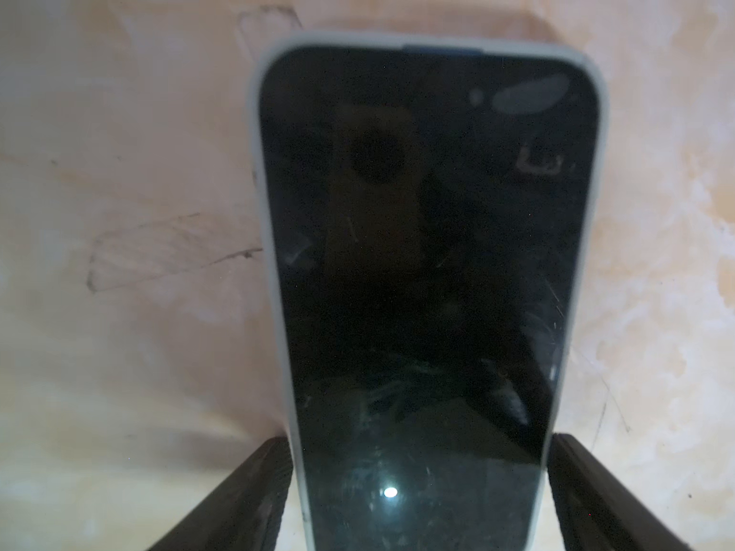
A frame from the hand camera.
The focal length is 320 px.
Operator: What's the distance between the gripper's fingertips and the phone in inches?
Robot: ~1.3 inches
